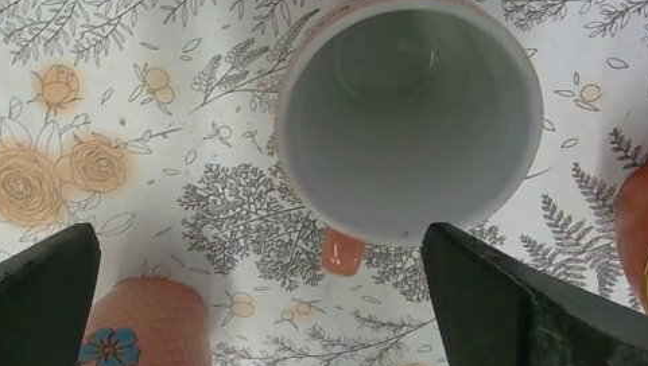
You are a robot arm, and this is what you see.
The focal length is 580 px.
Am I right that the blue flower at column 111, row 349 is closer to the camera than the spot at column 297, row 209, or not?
Yes.
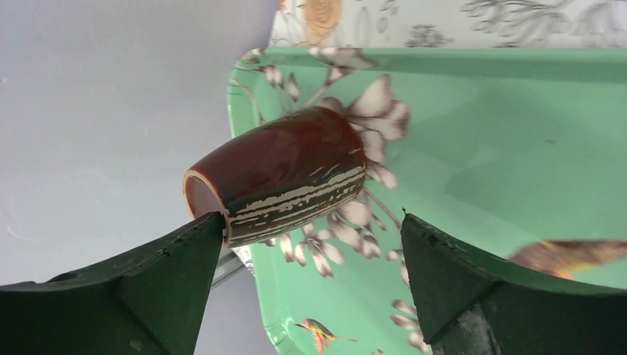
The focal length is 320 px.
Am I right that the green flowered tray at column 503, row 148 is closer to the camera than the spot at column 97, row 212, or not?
Yes.
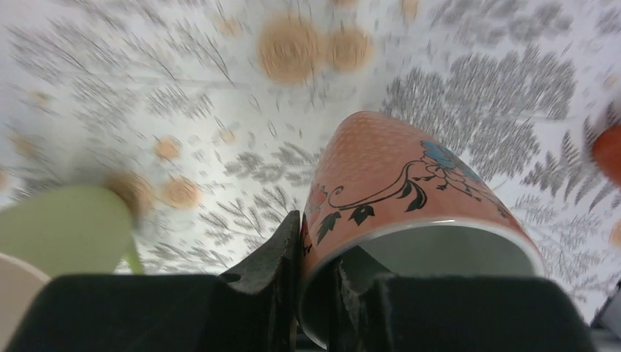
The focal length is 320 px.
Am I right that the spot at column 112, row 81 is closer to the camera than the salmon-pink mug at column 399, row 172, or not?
No.
